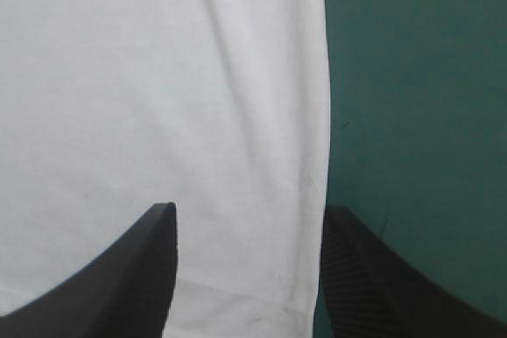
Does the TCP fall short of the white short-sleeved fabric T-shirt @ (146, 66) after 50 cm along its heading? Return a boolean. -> false
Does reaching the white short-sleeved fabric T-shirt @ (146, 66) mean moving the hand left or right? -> left
